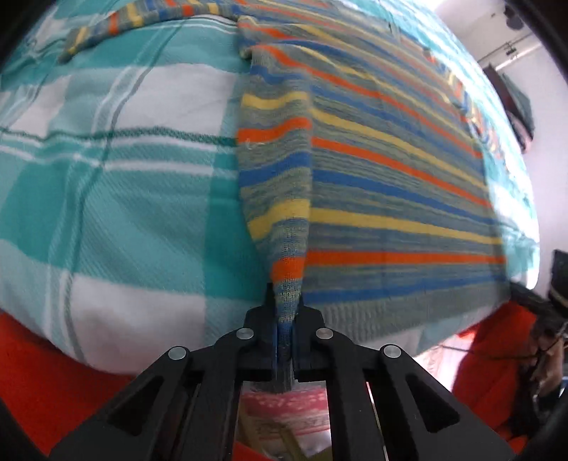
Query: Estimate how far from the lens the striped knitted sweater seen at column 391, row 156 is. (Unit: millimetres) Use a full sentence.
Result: Along the camera's viewing axis, the striped knitted sweater seen at column 391, row 156 is 178 mm out.
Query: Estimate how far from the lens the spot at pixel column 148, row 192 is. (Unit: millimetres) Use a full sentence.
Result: Along the camera's viewing axis, the spot at pixel column 148, row 192 is 118 mm out.
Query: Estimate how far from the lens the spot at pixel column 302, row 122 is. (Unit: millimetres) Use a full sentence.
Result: Along the camera's viewing axis, the spot at pixel column 302, row 122 is 134 mm out.
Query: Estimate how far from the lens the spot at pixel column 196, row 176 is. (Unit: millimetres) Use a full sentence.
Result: Along the camera's viewing axis, the spot at pixel column 196, row 176 is 130 mm out.
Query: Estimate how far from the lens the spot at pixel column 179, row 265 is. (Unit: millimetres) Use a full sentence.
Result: Along the camera's viewing axis, the spot at pixel column 179, row 265 is 115 mm out.
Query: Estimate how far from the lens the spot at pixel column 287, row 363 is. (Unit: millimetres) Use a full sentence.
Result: Along the camera's viewing axis, the spot at pixel column 287, row 363 is 89 mm out.
